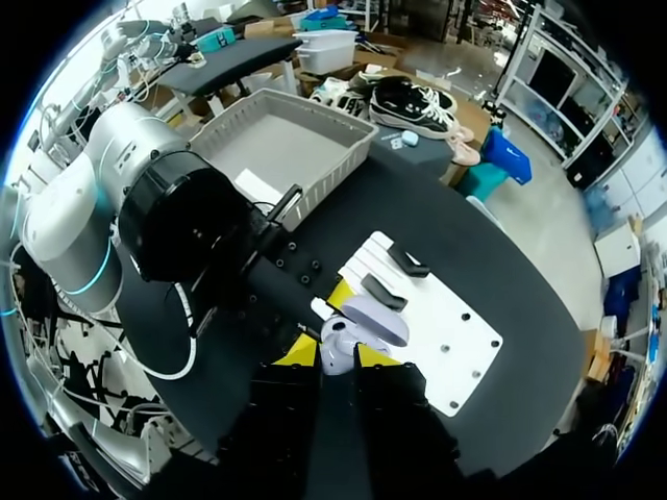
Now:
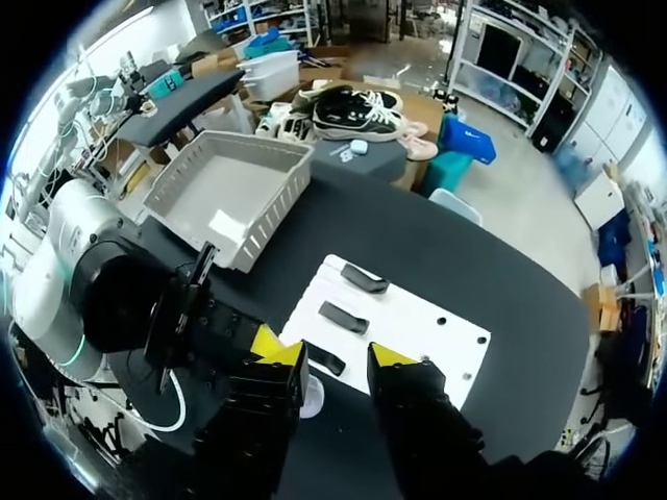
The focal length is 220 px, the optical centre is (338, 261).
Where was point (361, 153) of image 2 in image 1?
[410, 144]
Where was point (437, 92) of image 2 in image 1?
[486, 103]
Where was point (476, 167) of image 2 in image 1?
[510, 184]
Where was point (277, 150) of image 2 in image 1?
[340, 122]
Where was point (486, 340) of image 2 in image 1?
[498, 344]
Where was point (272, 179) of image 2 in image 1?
[331, 149]
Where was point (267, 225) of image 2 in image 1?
[321, 190]
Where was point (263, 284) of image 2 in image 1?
[305, 246]
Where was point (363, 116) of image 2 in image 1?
[419, 110]
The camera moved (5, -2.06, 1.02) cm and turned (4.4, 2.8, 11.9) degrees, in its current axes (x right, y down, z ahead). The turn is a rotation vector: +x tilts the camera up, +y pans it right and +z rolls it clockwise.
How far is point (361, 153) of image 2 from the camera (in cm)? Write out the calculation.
Same point in image 1: (410, 144)
Lens distortion: too large to triangulate
Estimated depth ≈ 59.5 cm
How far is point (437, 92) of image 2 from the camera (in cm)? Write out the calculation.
Same point in image 1: (486, 103)
Lens distortion: too large to triangulate
Estimated depth ≈ 106.3 cm
